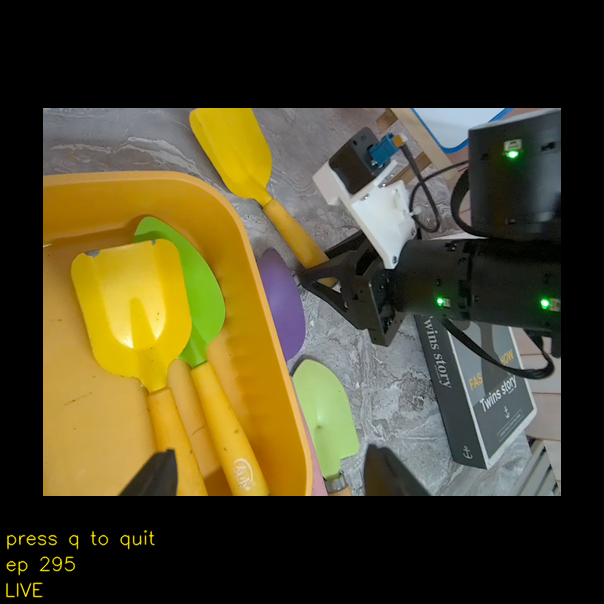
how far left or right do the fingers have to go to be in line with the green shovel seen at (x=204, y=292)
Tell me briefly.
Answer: From here, 5.2 centimetres to the left.
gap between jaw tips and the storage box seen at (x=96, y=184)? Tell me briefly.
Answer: About 17.0 centimetres.
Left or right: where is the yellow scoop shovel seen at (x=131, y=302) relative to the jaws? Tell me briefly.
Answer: Looks like left.
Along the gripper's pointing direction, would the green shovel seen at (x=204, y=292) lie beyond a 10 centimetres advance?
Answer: Yes.
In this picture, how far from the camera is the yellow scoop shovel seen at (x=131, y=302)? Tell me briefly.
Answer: 22.3 centimetres, roughly.
